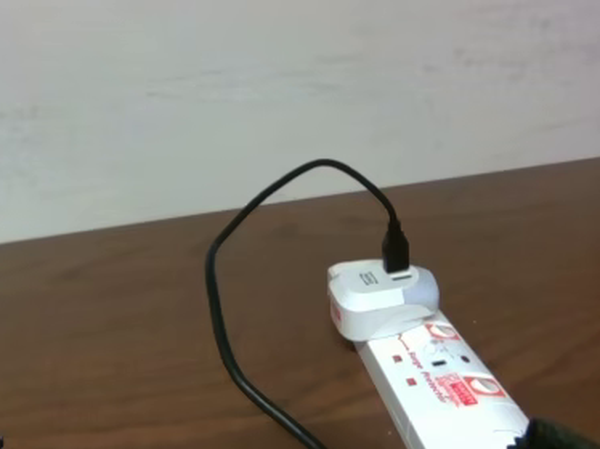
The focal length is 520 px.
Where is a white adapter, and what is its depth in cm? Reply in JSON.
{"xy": [384, 302], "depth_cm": 33.8}
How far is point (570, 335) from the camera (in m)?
0.37
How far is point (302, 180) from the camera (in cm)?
62.0
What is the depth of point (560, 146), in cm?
63.1
